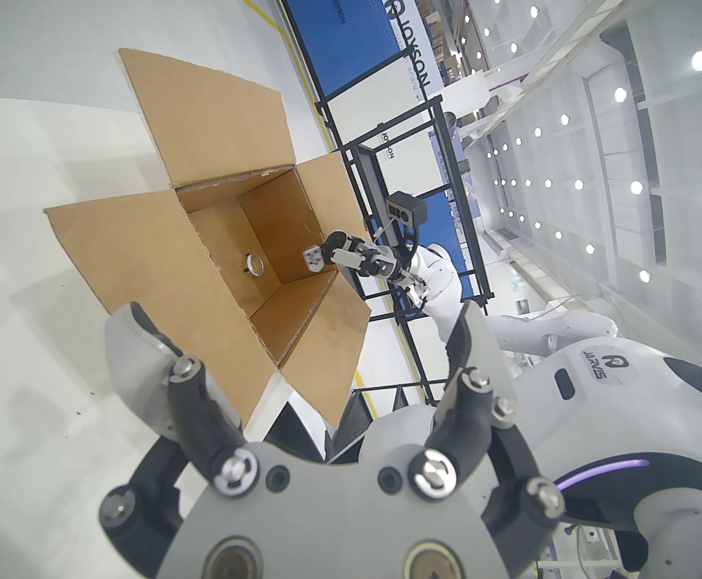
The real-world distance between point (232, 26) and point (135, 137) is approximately 2.364 metres.
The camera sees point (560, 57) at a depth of 3.241 metres.
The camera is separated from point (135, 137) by 0.384 metres.
